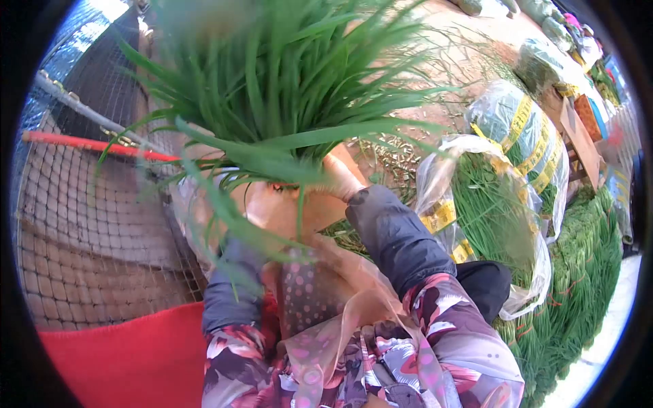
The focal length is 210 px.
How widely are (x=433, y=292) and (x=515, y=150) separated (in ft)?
2.292

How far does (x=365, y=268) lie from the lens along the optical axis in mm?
528

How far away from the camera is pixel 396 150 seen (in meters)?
0.792

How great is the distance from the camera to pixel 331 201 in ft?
1.729

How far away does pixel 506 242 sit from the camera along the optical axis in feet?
1.604

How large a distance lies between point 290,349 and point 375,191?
283mm

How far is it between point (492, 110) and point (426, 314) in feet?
2.415

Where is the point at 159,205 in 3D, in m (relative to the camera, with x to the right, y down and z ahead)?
(-0.644, 0.011, 0.604)

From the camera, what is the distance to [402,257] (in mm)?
292

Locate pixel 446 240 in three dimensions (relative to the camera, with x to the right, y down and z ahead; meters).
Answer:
(0.358, 0.112, 0.557)

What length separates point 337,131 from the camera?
0.122 metres

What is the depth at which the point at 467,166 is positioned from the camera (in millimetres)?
566

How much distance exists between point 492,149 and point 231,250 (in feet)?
2.343

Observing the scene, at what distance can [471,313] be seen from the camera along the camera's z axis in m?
0.179

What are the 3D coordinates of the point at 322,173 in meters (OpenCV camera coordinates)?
(-0.012, -0.055, 0.387)

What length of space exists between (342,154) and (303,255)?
281mm

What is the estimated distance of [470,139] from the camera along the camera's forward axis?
0.501 m
